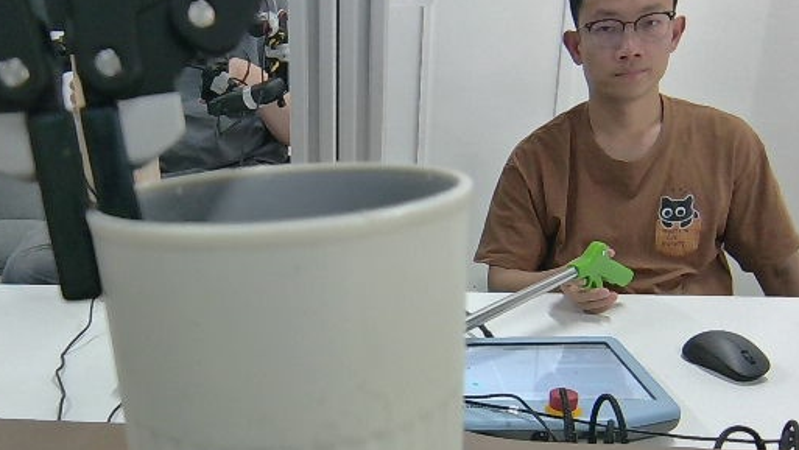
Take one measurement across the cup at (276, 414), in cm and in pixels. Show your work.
Real size ≈ 6.3 cm
Edge pixels: (125, 414), (461, 414)
Apparent size = 461 − 125 = 336 px
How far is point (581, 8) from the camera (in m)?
1.327
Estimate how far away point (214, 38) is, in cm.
12.3
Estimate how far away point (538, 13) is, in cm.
218.7
